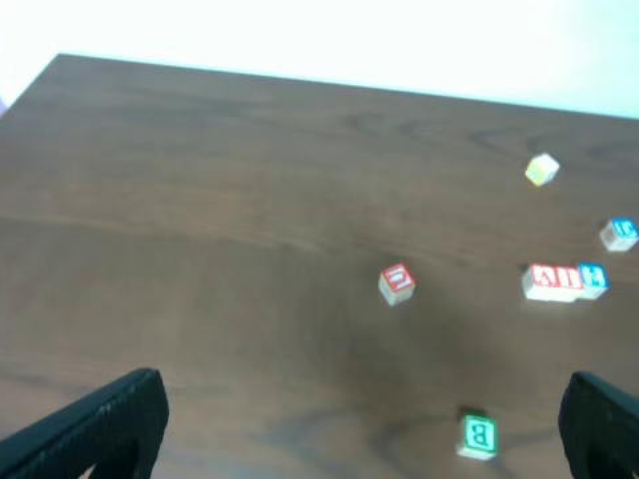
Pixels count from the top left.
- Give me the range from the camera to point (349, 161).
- around 0.634 meters
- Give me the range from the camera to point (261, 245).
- around 0.549 meters
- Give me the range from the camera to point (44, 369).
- around 0.462 meters
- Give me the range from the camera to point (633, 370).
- around 0.449 meters
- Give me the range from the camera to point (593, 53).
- around 0.650 meters
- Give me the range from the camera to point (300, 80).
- around 0.747 meters
